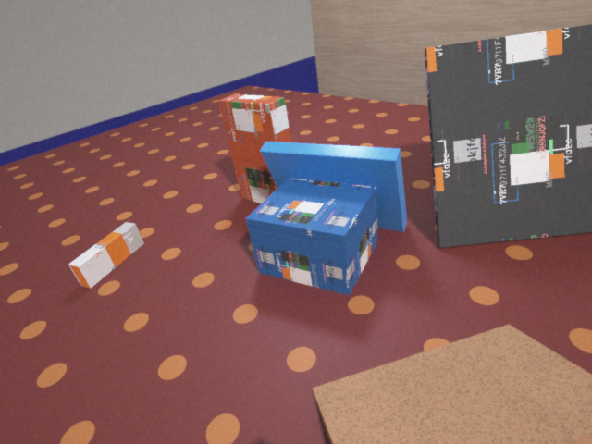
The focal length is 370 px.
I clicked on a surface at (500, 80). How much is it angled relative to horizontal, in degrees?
66
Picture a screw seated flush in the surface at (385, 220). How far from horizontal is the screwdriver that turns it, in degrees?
20
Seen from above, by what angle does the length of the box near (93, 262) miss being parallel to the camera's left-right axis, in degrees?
67
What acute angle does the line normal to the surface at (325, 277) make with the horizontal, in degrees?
0
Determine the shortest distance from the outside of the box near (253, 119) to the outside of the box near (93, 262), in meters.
0.116
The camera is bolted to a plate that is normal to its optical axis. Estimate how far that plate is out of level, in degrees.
58
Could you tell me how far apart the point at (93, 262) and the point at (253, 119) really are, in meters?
0.190
